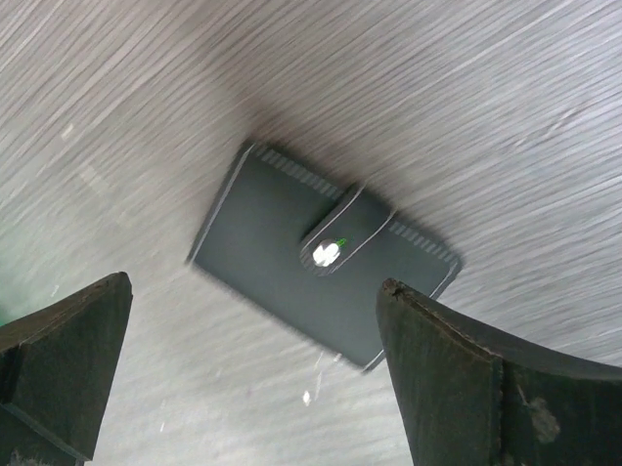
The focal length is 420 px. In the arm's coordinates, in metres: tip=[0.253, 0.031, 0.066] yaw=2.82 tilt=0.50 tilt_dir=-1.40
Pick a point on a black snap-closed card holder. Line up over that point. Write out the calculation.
Black snap-closed card holder: pixel (303, 241)
Spot straight below the gripper: (278, 235)
Gap right in the image ≈ 0.012 m
Gap up in the image ≈ -0.001 m
Image right, in the arm's axes = (cos(yaw), sin(yaw)) = (cos(2.82), sin(2.82)) = (-0.949, 0.316)
Image up, in the arm's axes = (-sin(yaw), cos(yaw)) = (-0.316, -0.949)
Move = gap right × image right + gap up × image up = 0.012 × (-0.949, 0.316) + (-0.001) × (-0.316, -0.949) = (-0.011, 0.005) m
New position = tip + move = (0.253, 0.031) + (-0.011, 0.005) = (0.242, 0.036) m
Distance to move = √((-0.011)² + 0.005²) = 0.012 m
Lined up before the move (within 0.02 m)? 0.012 < 0.02, so yes
